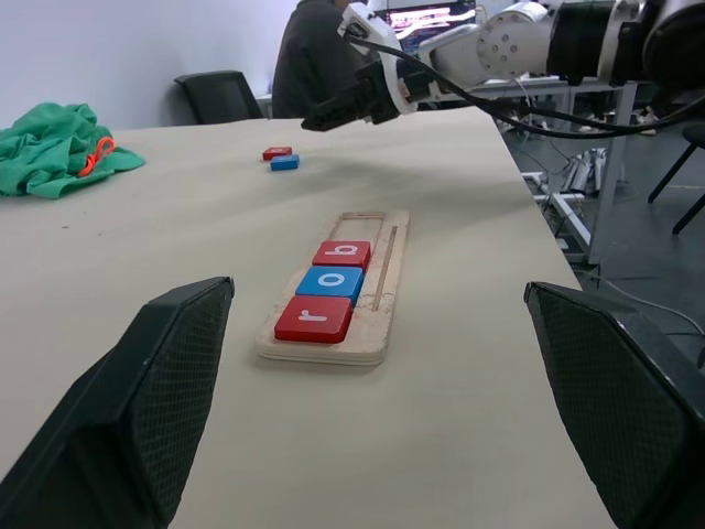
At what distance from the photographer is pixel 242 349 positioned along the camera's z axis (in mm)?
199

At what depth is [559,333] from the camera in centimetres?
8.7

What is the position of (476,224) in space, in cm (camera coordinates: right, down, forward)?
(8.8, -3.0, 30.4)

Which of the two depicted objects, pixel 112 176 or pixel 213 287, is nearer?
pixel 213 287

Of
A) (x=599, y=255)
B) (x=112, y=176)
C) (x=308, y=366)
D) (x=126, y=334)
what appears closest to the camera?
(x=126, y=334)

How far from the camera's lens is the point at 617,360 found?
0.222 feet

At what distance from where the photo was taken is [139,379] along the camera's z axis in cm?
6.0

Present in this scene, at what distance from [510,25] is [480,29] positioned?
0.026m

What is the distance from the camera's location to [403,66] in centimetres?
38.6

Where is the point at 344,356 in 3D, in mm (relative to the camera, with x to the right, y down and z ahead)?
(-3, 37, 182)

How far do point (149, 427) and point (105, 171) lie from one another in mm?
544

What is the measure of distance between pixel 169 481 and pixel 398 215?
26.3 cm

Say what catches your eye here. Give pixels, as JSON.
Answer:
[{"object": "seated person", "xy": [314, 56]}]

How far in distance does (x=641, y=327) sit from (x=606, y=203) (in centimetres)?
163.5

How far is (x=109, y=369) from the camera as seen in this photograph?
2.42 inches

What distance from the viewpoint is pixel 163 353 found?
65 millimetres

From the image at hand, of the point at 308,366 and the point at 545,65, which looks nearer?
the point at 308,366

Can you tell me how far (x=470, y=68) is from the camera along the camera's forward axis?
365mm
